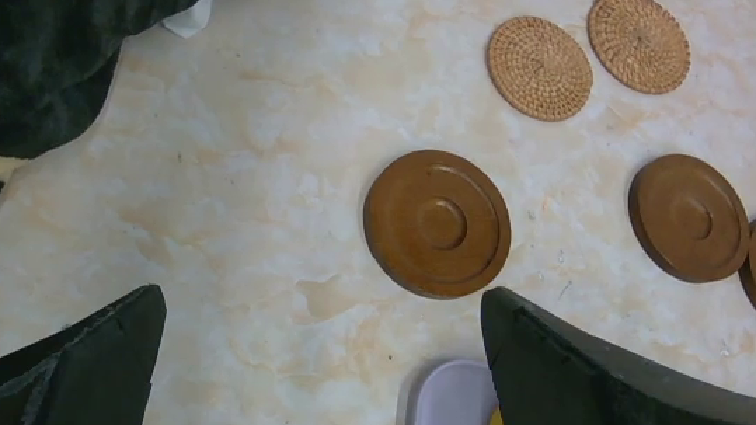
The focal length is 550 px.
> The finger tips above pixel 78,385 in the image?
Yes.
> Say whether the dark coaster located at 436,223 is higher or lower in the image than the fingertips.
In the image, the dark coaster located at 436,223 appears higher than the fingertips.
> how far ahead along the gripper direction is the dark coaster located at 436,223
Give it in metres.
0.175 m forward.
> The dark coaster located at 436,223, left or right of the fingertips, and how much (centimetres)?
Best guess: 8.0 cm to the right.
